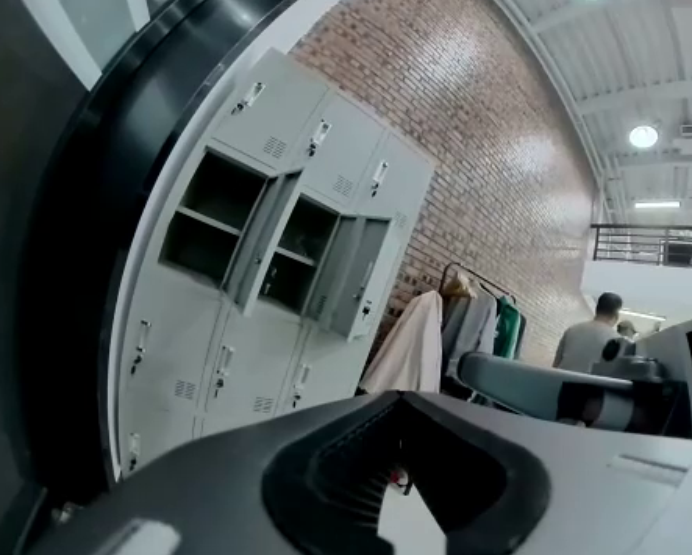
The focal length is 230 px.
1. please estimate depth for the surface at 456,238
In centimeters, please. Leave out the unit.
175.8
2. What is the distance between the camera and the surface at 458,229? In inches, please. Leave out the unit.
68.9
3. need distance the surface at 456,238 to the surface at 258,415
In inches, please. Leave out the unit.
69.6
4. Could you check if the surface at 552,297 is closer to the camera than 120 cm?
No
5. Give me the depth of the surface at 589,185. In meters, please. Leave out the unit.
3.510
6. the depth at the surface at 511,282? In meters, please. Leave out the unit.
2.193
